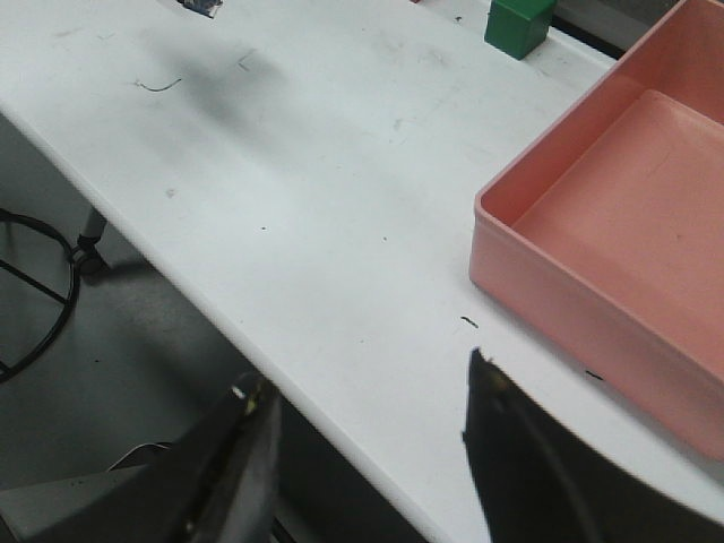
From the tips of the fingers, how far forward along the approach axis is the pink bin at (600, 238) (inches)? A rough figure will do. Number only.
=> 14
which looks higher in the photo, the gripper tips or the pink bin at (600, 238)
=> the pink bin at (600, 238)
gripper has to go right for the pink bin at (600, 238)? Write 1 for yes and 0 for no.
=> 1
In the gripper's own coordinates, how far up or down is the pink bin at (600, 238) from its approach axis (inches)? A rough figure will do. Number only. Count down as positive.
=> 3
